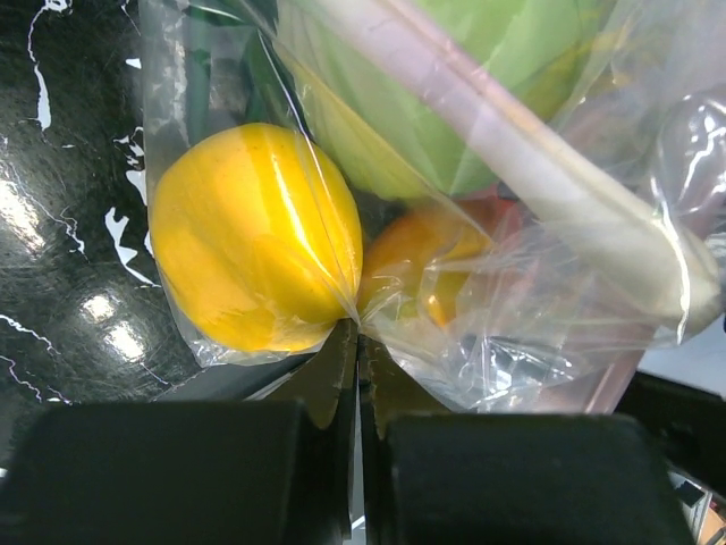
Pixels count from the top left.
Query: Looking at the yellow fruit, how wide is it? I need it in centimetres. Answer in a sentence.
Result: From the image, the width of the yellow fruit is estimated at 6.7 centimetres.
Query: Distance of the yellow fruit from the lens? I need it in centimetres. Answer in a sentence.
Result: From the viewpoint of this photo, the yellow fruit is 12.7 centimetres away.
